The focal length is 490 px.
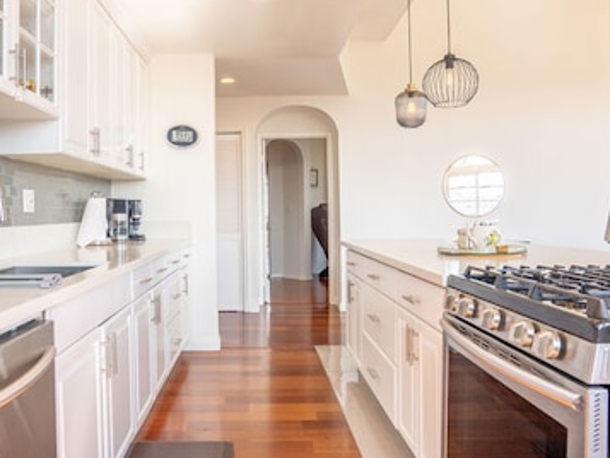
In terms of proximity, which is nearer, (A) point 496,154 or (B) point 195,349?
(B) point 195,349

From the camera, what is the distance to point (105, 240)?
123 inches

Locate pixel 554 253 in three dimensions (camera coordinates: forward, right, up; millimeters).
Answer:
(2249, 1060, -103)

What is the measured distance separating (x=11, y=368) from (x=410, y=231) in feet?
17.2

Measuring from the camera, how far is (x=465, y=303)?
4.74 ft

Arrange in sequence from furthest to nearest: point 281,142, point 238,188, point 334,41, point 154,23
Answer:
1. point 281,142
2. point 238,188
3. point 334,41
4. point 154,23

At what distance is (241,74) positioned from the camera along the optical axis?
15.3ft

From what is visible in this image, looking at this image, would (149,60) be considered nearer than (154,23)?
No

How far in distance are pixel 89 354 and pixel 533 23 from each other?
20.5 ft

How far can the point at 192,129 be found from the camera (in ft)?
12.9

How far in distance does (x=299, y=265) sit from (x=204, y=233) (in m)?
4.47

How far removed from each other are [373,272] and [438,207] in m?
3.52

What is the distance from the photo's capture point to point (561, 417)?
103 centimetres

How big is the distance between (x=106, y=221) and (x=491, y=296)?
2621mm

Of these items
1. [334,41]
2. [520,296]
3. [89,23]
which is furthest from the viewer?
[334,41]

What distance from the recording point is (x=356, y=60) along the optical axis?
5.74 meters

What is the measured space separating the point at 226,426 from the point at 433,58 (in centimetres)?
488

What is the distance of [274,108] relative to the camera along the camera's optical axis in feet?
18.7

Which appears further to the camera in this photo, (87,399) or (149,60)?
(149,60)

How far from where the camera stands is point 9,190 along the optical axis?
223 centimetres

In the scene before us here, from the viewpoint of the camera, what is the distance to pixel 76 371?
1.48 m

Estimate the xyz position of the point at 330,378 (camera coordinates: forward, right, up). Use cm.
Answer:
(334, 15, -99)

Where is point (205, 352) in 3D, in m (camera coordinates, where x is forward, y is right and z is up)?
(3.92, -0.81, -0.99)
